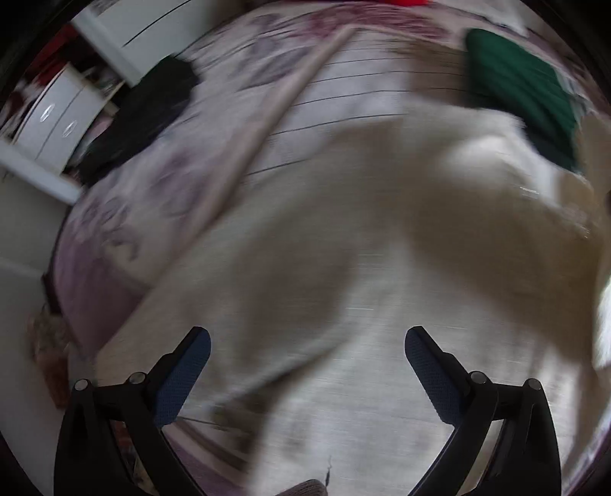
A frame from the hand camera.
Are the camera and the black garment separated by more than 700 mm? Yes or no?
no
Point to a large cream fuzzy garment.
(344, 236)
